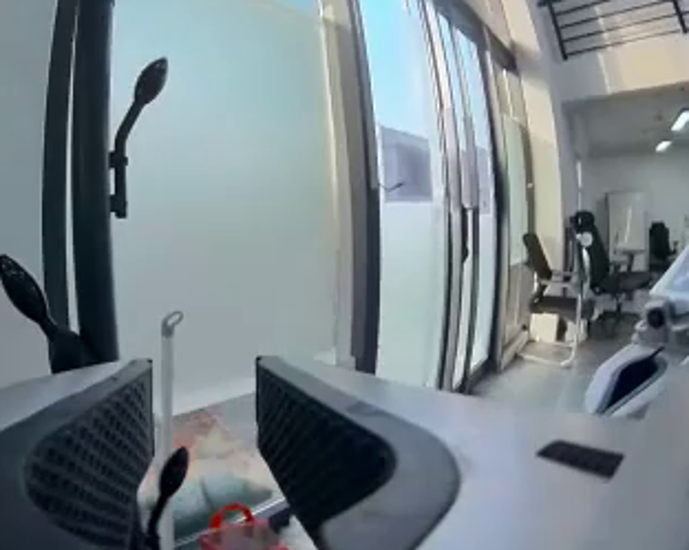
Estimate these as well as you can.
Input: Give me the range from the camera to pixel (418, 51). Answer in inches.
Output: 59.7 inches.
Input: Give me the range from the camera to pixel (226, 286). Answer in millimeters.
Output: 857 millimeters.
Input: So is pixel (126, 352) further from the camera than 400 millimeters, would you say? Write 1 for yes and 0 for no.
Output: 1
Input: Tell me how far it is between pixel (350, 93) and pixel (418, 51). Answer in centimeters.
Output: 75.4 centimeters.
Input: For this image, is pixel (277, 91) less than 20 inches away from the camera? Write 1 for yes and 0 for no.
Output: 0
